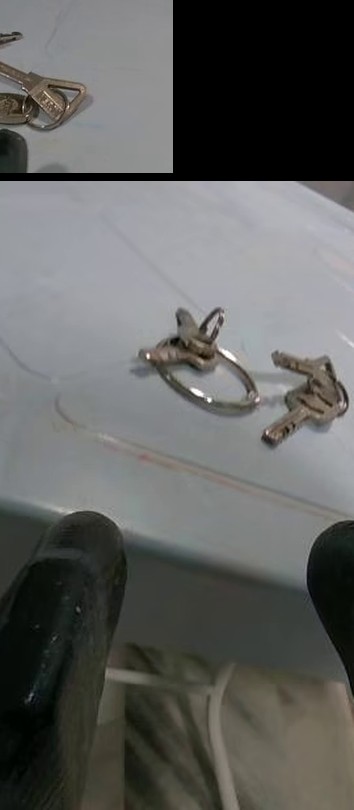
How long would a straight line from the surface at (74, 105) to the surface at (166, 149) be (metres)? 0.047 metres
How long would a straight line from the surface at (10, 128) to the surface at (12, 15) be (metres)? 0.102 metres
How long would a straight line from the surface at (21, 100) to the surface at (24, 38) be (metres)? 0.058 metres
How far is the surface at (166, 149) from where the picture was taken (metres)? 0.147 metres
Which one's nearer, the surface at (12, 15) or the surface at (74, 105)? the surface at (74, 105)
When you look at this picture and think about how far things are from the camera, which would you say is nearer, the surface at (10, 128) or the surface at (79, 28)? the surface at (10, 128)
What's the camera's distance to the surface at (21, 100) (metres)? 0.160 metres
